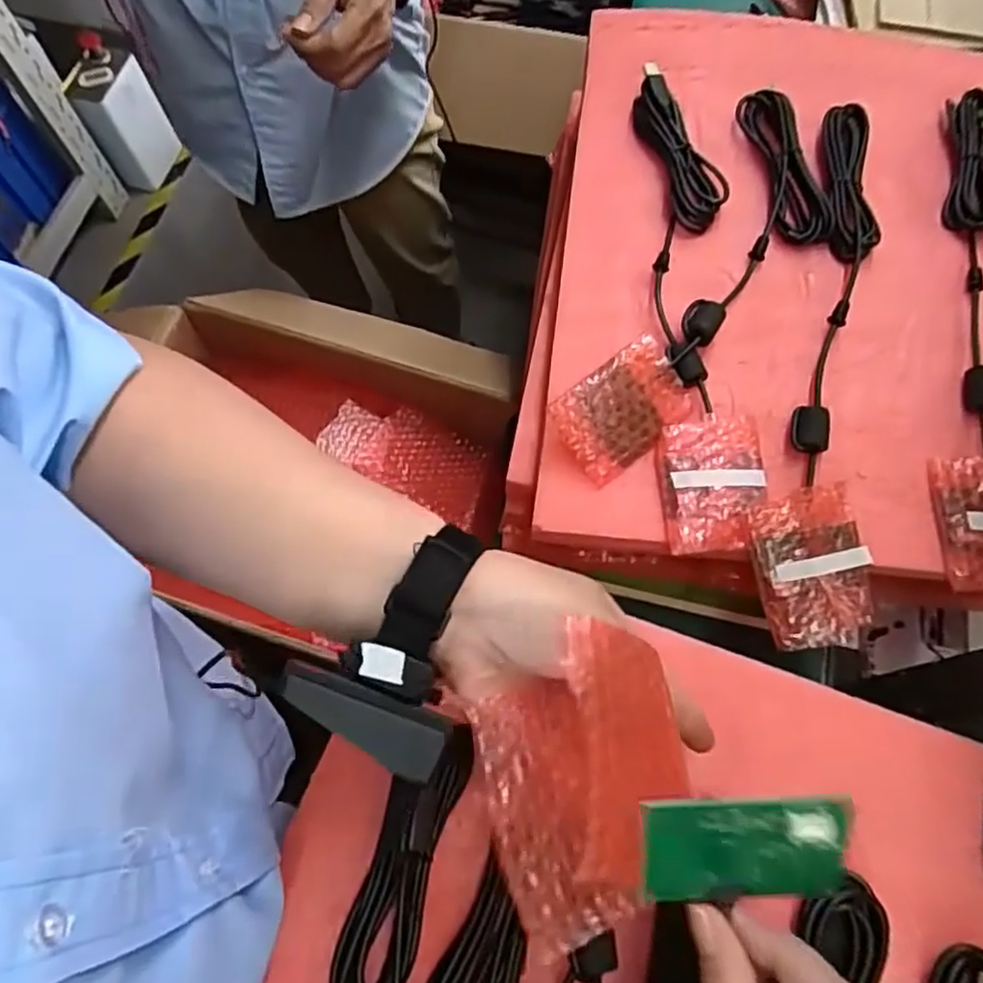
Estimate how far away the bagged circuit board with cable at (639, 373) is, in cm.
55.1
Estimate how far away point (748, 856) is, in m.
0.238
